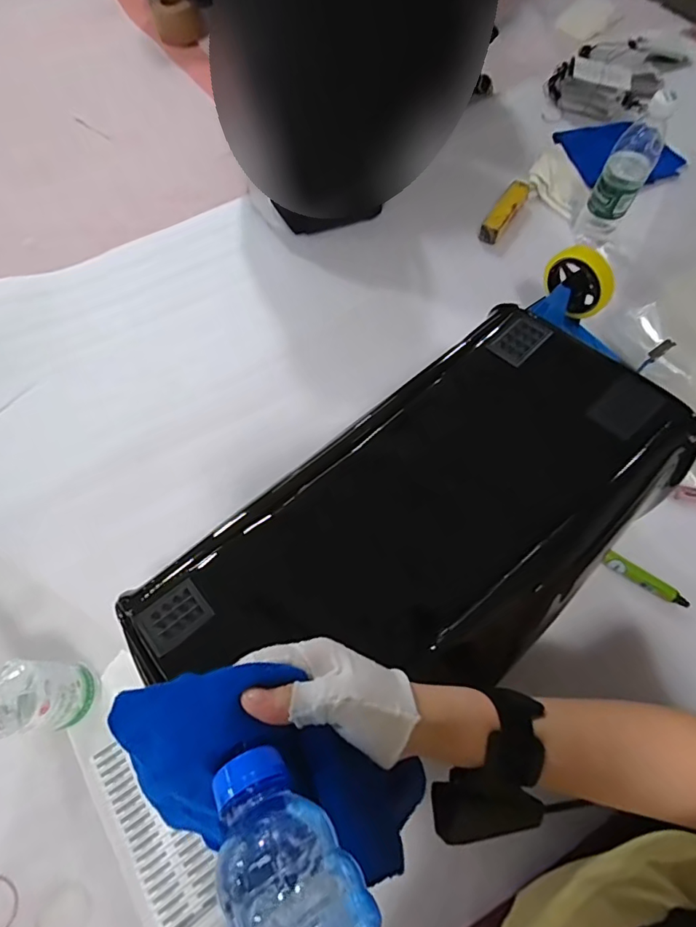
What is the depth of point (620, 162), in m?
0.72
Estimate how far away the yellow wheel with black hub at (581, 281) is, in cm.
66.6
